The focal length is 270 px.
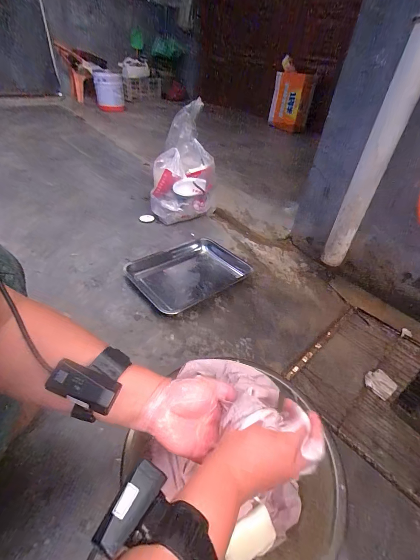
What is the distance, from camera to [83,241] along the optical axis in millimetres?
1055

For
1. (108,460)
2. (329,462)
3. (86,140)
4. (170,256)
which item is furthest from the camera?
(86,140)

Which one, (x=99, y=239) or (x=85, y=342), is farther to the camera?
(x=99, y=239)

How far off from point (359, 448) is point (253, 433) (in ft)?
1.361

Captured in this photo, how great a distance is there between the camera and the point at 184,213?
3.819ft

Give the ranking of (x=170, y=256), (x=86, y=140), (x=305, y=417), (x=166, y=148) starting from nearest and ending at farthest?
1. (x=305, y=417)
2. (x=170, y=256)
3. (x=166, y=148)
4. (x=86, y=140)

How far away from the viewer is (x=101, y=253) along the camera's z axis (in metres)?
1.010

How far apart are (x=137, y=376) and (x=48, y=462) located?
1.126 ft

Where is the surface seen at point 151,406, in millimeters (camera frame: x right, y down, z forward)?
(-70, 151, 325)

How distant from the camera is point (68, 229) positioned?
111.6cm

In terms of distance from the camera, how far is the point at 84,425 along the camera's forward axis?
21.66 inches

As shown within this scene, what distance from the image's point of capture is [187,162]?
111.1 centimetres

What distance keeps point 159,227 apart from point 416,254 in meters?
0.932

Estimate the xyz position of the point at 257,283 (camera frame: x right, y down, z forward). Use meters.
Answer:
(0.168, 0.013, 0.957)

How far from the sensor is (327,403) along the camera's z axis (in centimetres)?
64.3

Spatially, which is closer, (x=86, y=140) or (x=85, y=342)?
(x=85, y=342)

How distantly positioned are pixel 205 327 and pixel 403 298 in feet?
2.105

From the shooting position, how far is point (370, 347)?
780 millimetres

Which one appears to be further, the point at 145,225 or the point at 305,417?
the point at 145,225

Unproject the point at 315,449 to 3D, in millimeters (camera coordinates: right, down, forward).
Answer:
(123, 199, 319)

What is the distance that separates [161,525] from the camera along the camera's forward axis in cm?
23.1

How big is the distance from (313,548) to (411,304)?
733 millimetres

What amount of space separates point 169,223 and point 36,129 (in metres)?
1.394
